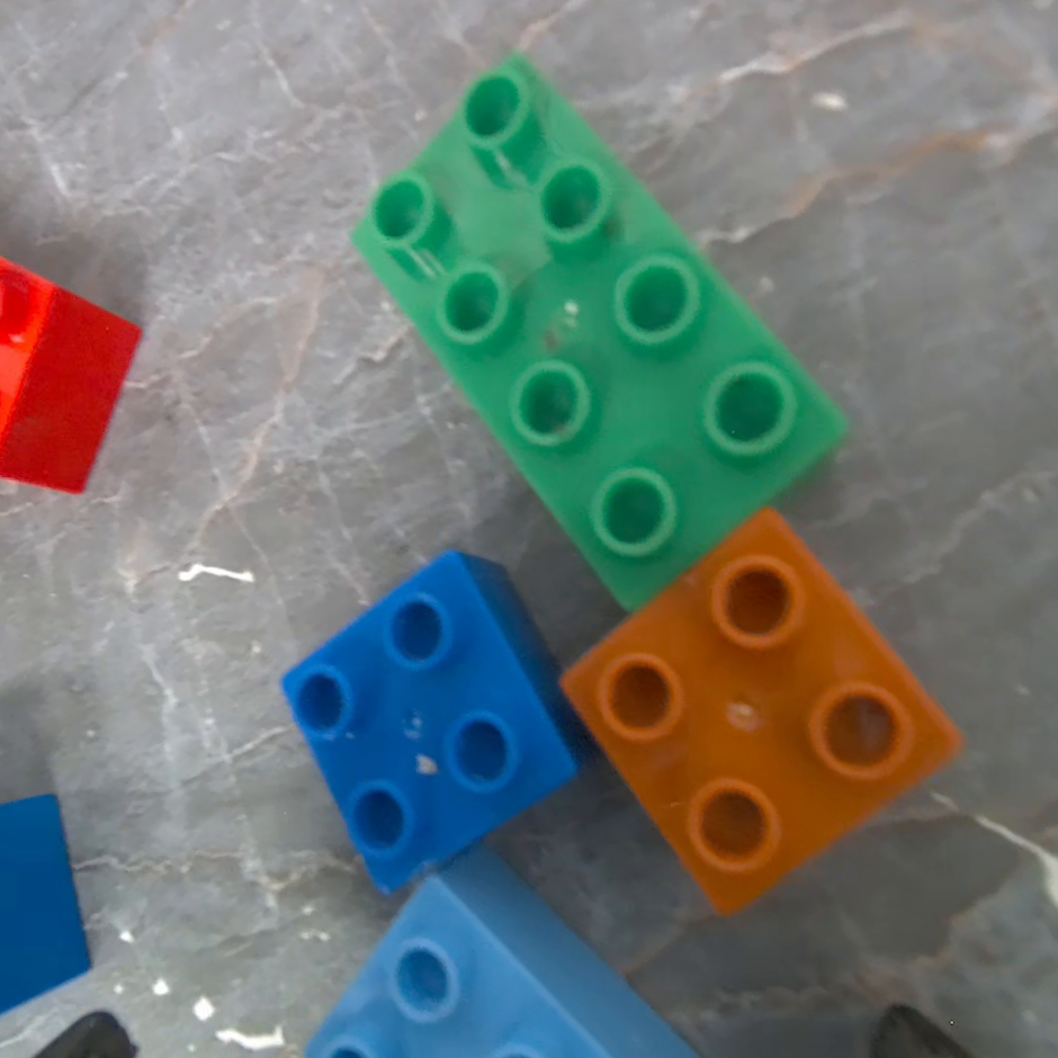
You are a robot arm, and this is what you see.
Q1. open gripper how much for the orange square brick at (763,720)?
A1. Approx. 3.2 centimeters

